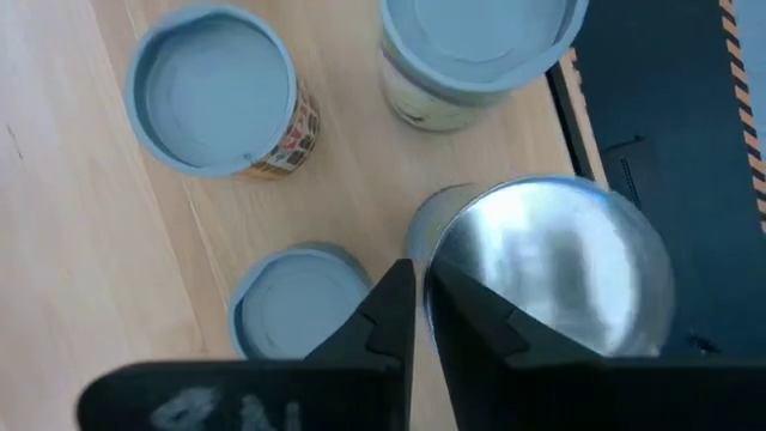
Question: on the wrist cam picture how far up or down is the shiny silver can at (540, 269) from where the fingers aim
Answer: 3 mm up.

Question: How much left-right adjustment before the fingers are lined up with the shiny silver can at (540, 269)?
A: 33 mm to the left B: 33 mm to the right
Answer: B

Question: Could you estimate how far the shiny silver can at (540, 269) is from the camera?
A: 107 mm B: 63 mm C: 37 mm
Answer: A

